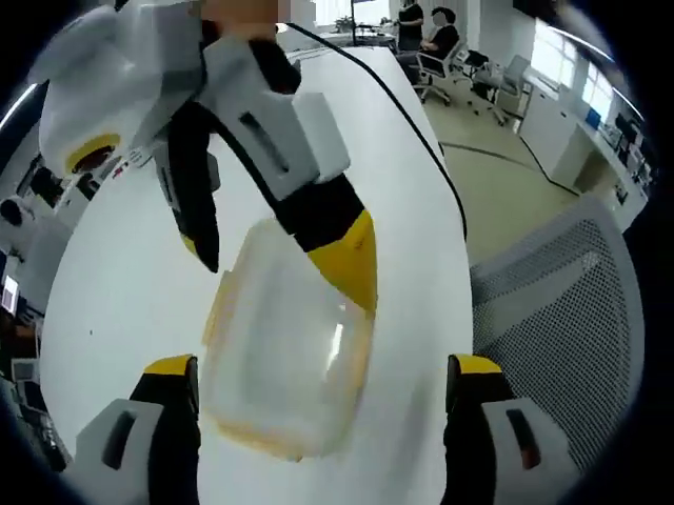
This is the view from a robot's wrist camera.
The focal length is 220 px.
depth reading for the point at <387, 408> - 163 mm
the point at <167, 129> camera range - 80 mm
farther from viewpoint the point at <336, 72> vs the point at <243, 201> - The point at <336, 72>
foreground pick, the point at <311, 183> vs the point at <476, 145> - The point at <311, 183>
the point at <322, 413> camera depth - 165 mm
